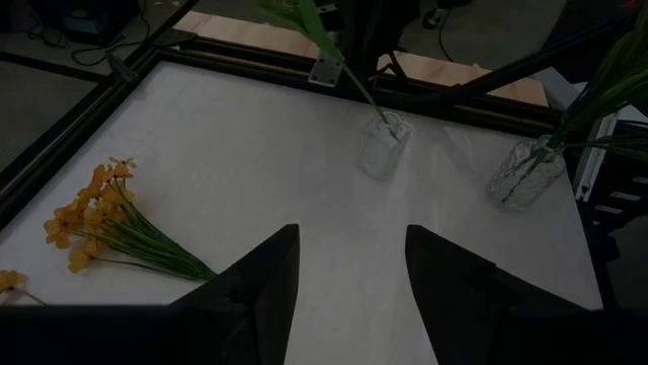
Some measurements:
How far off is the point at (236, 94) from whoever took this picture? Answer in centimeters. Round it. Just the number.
57
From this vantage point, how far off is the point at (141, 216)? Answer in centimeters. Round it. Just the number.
39
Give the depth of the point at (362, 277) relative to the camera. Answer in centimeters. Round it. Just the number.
39
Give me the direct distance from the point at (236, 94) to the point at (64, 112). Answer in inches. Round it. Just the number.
65
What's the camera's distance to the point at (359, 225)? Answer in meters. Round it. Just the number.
0.43
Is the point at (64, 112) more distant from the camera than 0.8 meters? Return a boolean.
True
